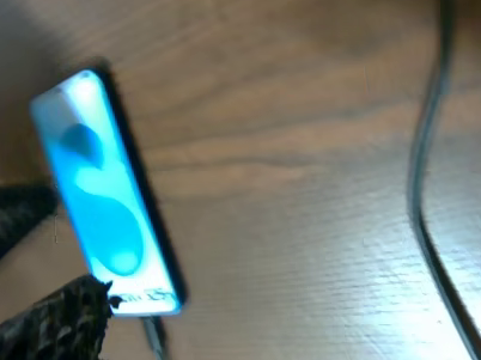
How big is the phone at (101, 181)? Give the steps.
True span: about 15.6 cm
Edge pixels: (65, 80), (150, 315)
Span in the image = sqrt((150 - 65)^2 + (315 - 80)^2) = 250 px
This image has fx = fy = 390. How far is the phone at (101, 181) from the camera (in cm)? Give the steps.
Distance from the camera = focal length * true span / span in the image = 390 * 15.6 / 250 = 24.3 cm
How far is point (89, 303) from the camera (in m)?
0.089
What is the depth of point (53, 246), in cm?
29.4
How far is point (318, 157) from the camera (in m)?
0.186
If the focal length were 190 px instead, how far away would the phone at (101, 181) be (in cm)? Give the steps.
Distance from the camera = focal length * true span / span in the image = 190 * 15.6 / 250 = 11.9 cm
